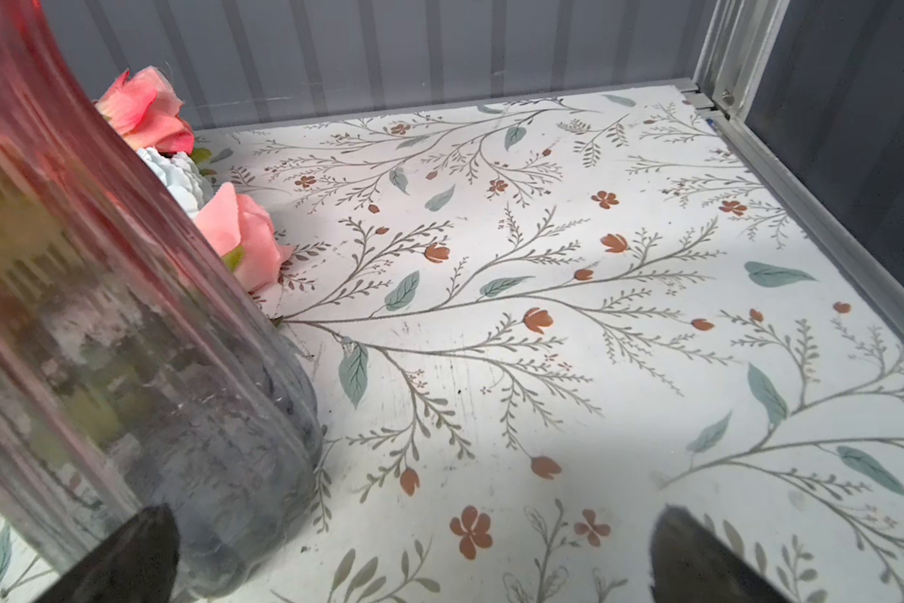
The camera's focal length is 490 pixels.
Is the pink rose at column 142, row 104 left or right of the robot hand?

left

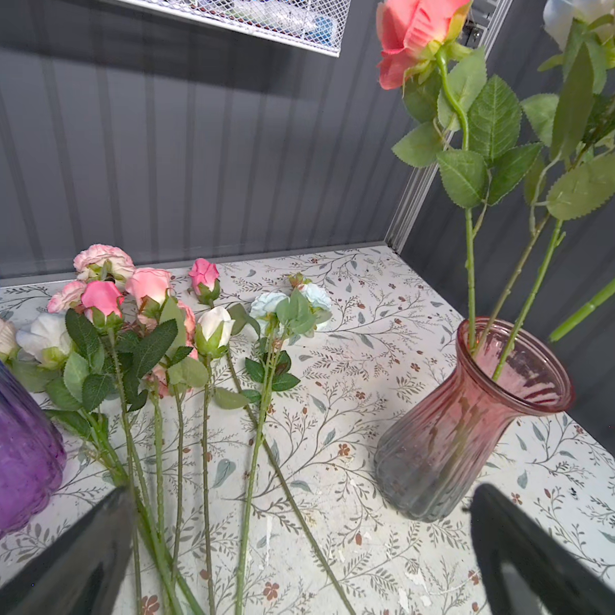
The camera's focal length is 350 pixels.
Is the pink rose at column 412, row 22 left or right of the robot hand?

right

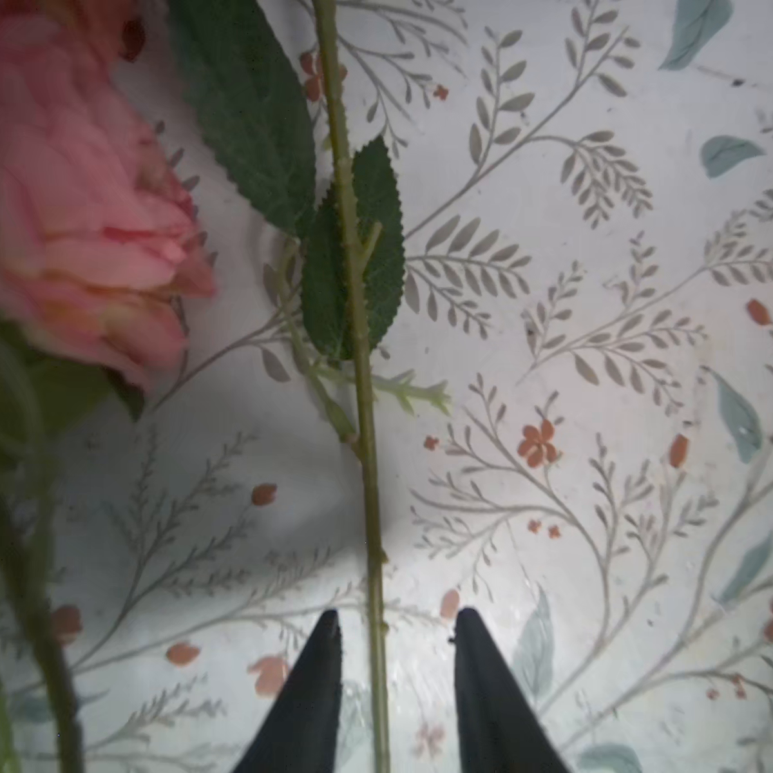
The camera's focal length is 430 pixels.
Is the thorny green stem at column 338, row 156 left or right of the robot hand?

left

